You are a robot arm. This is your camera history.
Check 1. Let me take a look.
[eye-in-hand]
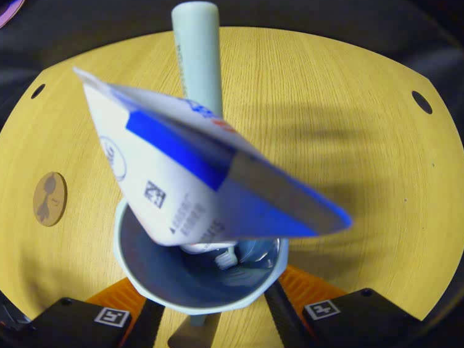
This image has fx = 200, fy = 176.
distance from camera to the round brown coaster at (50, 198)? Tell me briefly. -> The camera is 7.1in from the round brown coaster at (50, 198).
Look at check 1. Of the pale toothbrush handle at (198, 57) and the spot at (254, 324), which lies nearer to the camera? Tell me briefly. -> I'd say the pale toothbrush handle at (198, 57).
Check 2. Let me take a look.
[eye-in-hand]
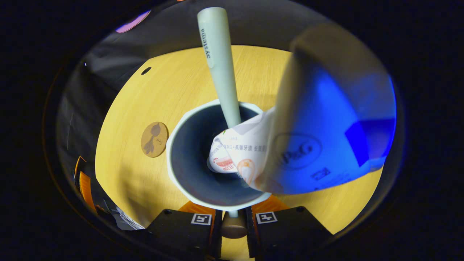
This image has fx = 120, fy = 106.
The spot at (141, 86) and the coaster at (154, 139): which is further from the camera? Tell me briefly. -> The spot at (141, 86), I'd say.
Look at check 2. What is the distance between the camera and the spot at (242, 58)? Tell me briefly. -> It's about 10.2in away.
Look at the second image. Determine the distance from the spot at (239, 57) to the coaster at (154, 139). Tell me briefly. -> Roughly 12.8in.
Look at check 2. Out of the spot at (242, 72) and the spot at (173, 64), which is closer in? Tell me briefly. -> Going with the spot at (242, 72).
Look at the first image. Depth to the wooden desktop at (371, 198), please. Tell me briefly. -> That's 6.6in.
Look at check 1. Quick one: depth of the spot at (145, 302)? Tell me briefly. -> That's 2.9in.
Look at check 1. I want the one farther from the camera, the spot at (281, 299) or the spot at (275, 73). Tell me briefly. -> The spot at (275, 73) is more distant.
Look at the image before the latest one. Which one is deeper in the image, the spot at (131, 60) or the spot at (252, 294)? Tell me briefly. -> The spot at (131, 60) is further.
